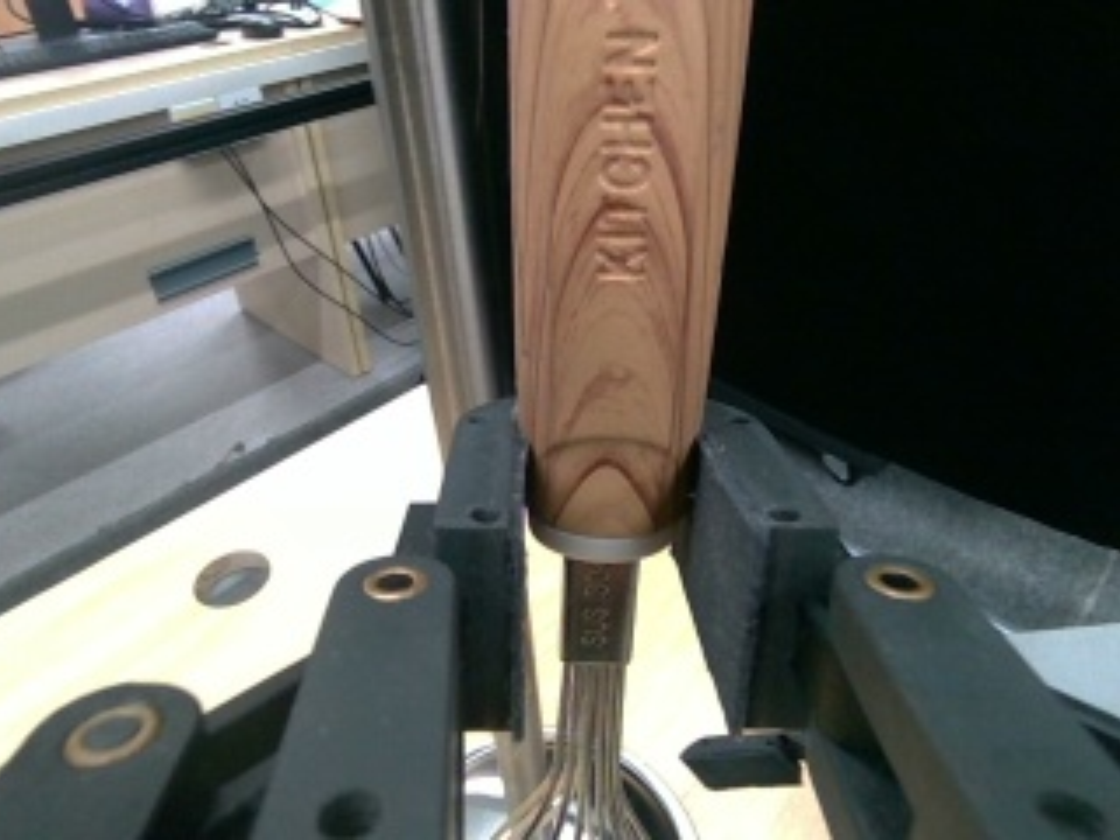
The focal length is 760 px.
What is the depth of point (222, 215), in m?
1.410
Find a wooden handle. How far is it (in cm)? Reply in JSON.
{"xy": [624, 64], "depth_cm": 7.5}
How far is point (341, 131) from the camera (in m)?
1.507
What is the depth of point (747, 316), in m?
1.309
